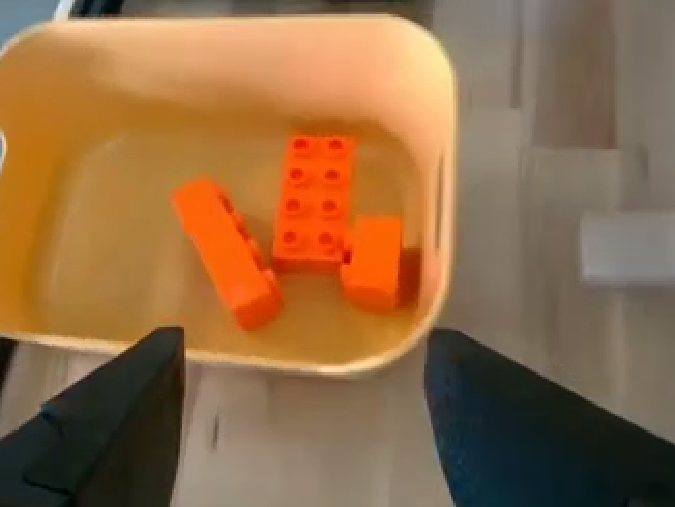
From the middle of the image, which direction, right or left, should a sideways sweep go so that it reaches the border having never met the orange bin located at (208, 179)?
right
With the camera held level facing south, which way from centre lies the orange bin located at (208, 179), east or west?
east
